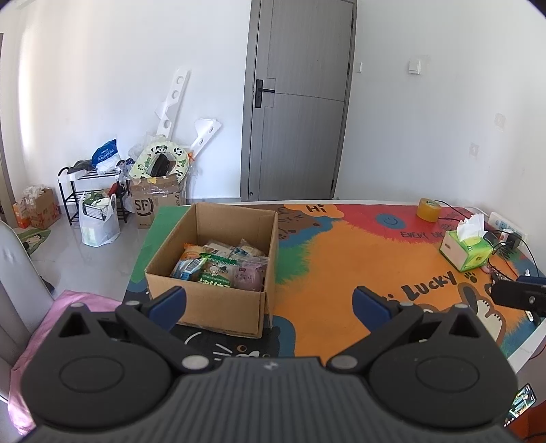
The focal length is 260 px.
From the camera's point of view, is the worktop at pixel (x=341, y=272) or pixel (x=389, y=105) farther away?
pixel (x=389, y=105)
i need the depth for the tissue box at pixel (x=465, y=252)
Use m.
roughly 0.5 metres
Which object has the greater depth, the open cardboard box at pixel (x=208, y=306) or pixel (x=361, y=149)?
pixel (x=361, y=149)
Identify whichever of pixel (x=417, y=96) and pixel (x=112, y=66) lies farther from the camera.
pixel (x=112, y=66)
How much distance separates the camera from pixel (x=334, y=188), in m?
roughly 2.3 metres
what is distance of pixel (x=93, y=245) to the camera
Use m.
roughly 1.6 metres
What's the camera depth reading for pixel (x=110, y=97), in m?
roughly 1.5 metres
